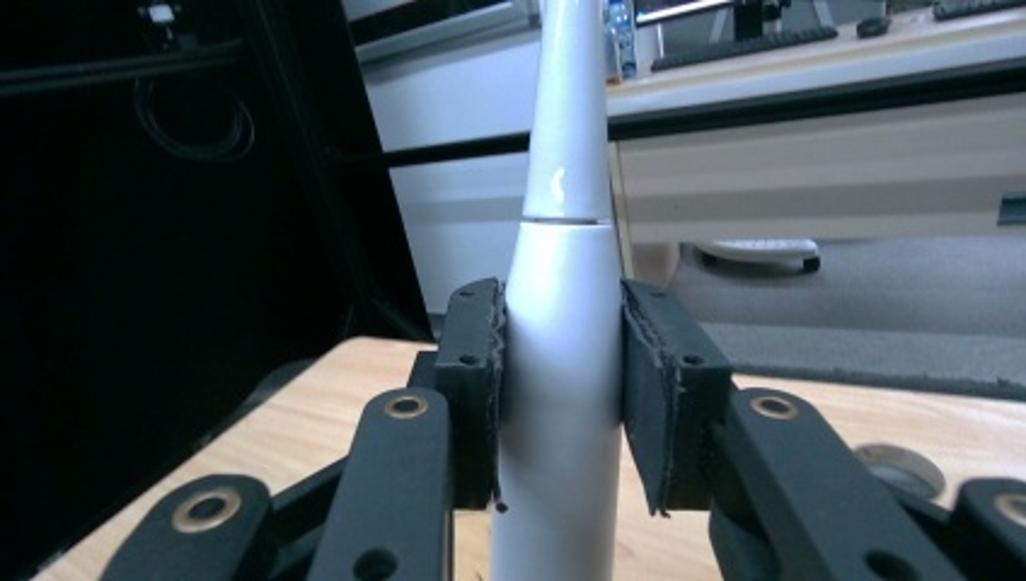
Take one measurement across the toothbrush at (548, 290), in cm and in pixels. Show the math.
Real size ≈ 2.1 cm
Opposite edges: (506, 288), (620, 295)
Size in pixels = √((620 - 506)² + (295 - 288)²) = 114 px
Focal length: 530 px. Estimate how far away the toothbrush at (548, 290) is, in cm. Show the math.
Depth = focal length × real size / size in pixels = 530 × 2.1 / 114 = 9.8 cm
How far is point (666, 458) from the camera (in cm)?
7.7
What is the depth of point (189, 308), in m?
1.26
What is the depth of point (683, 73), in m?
1.27
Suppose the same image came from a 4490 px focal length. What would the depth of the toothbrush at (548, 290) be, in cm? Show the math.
Depth = focal length × real size / size in pixels = 4490 × 2.1 / 114 = 82.7 cm
